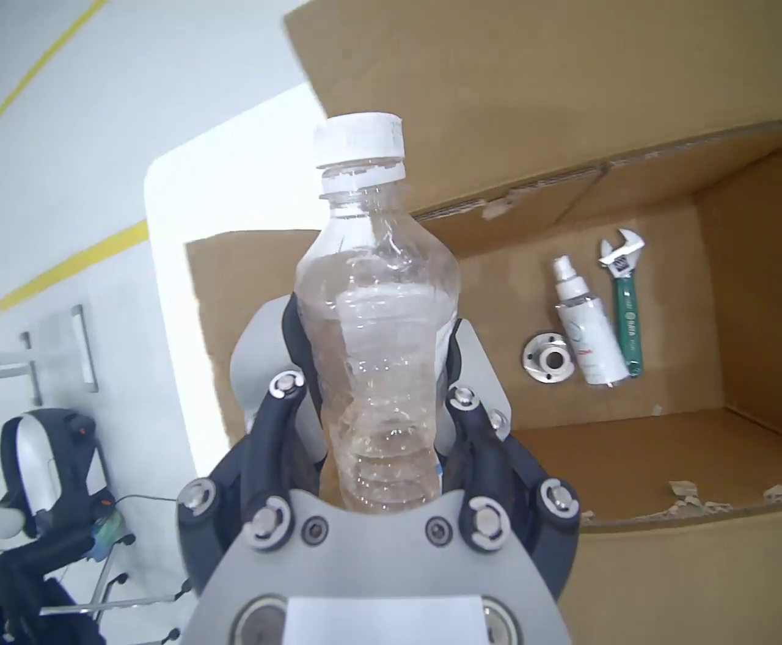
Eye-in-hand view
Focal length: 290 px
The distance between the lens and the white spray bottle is 11 in.
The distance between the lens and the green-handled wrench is 11 in.
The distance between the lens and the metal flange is 12 in.
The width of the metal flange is 2 in.
